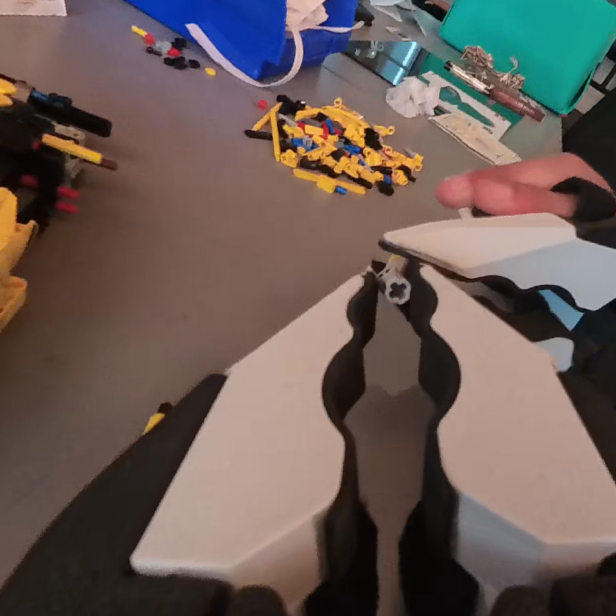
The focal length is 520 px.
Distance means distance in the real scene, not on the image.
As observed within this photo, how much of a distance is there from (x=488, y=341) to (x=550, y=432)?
0.026 m

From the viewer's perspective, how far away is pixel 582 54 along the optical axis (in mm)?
1184

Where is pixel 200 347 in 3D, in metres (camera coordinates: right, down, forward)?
(-0.046, 0.019, 0.257)

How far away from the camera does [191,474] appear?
7.9 centimetres

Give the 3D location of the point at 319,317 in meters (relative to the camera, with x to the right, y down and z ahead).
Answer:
(0.004, 0.002, 0.112)

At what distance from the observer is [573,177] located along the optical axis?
183 mm

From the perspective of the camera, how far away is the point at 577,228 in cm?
16.0

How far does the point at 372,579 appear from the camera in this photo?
0.196 m

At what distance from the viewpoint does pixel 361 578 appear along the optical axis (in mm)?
195

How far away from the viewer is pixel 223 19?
1.735 feet

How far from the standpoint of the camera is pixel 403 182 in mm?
488

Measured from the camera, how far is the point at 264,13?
0.505 m

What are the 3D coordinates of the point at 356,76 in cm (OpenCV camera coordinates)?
(7.7, -31.6, 71.8)
